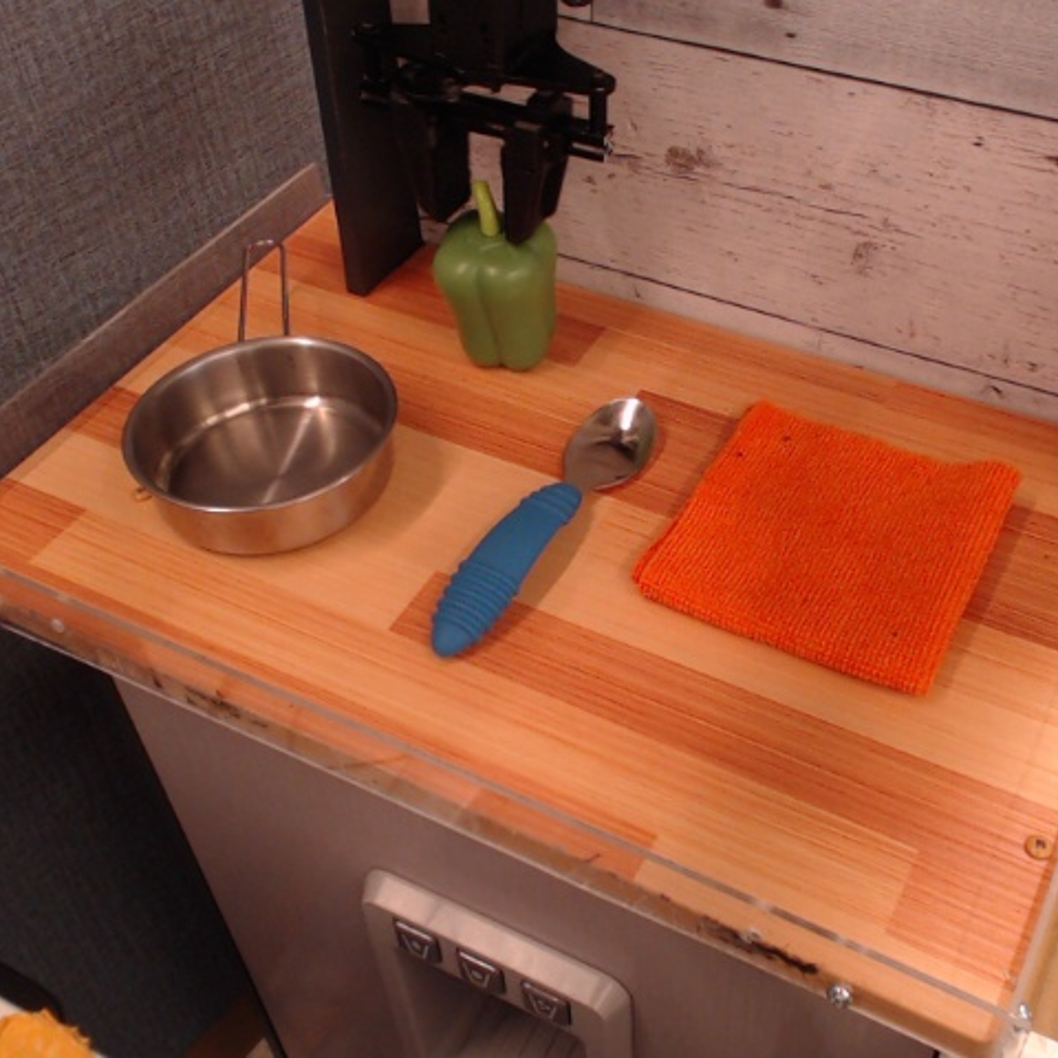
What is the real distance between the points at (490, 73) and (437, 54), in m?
0.021
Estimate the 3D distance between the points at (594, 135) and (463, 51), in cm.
5.3
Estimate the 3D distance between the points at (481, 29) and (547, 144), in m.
0.046
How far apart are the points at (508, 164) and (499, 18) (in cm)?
5.3
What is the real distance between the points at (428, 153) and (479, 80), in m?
0.041
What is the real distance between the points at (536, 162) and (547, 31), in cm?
5.1
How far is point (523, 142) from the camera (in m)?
0.481
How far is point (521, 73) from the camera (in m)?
0.474
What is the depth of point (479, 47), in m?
0.465
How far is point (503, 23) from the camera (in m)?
0.460
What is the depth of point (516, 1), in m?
0.464
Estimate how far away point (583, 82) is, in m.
0.470
